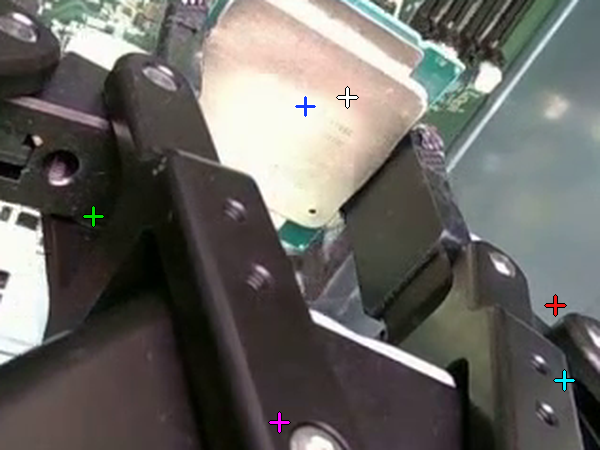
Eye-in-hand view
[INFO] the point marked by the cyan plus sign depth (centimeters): 10.5
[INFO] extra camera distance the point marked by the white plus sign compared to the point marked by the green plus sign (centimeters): 3.3
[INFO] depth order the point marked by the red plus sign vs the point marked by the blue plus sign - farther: point marked by the red plus sign
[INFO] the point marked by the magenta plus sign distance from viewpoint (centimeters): 6.7
